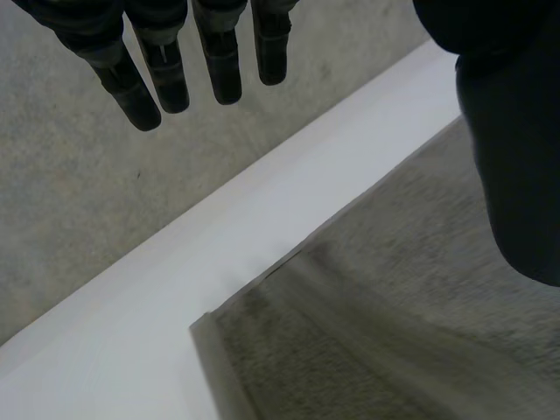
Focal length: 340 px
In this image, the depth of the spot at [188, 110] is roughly 60.4 cm.
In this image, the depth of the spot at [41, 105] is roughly 51.2 cm.
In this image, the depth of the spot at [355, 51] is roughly 72.5 cm.
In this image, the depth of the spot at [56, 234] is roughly 55.1 cm.
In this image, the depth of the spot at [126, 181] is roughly 58.1 cm.
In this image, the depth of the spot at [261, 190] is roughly 54.4 cm.
